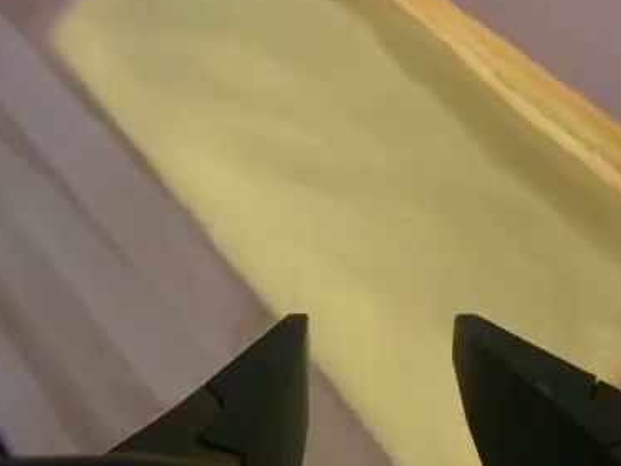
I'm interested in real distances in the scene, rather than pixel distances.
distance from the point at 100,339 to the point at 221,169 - 5 inches
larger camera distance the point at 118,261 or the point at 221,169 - The point at 118,261
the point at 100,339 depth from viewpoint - 13 inches
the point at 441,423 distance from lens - 8 inches
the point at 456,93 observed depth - 8 inches
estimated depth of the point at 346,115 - 9 inches
